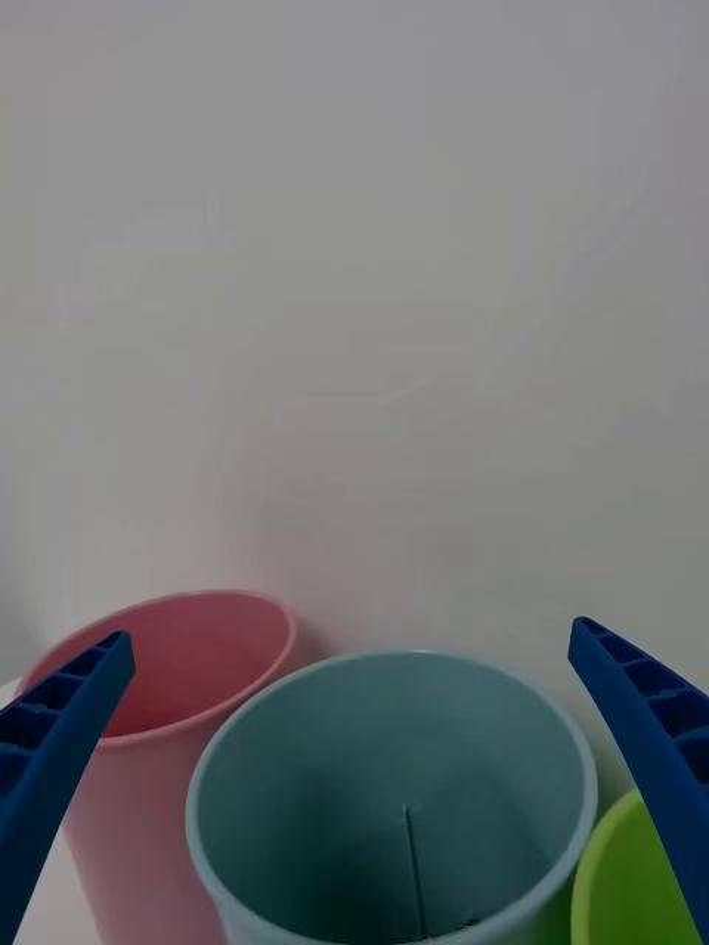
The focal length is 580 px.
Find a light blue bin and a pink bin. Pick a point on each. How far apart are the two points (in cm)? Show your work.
Light blue bin: at (390, 784), depth: about 32.7 cm
Pink bin: at (164, 694), depth: about 43.6 cm
Offset in the image plane: about 16.3 cm
Depth offset = 43.6 - 32.7 = 10.9 cm
Distance = sqrt(offset in the image plane^2 + depth offset^2) = sqrt(16.3^2 + 10.9^2) = 19.6 cm
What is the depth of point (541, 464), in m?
0.269
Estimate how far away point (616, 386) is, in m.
0.238
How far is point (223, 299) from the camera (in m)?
0.372
